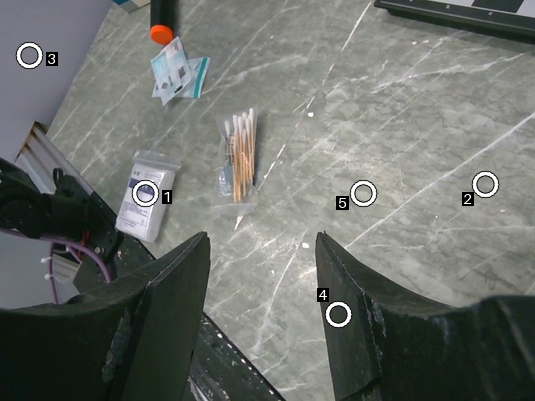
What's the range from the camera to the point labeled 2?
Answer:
Approx. 268 mm.
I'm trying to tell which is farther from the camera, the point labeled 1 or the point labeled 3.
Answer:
The point labeled 3.
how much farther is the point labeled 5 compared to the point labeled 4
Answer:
Approx. 222 mm.
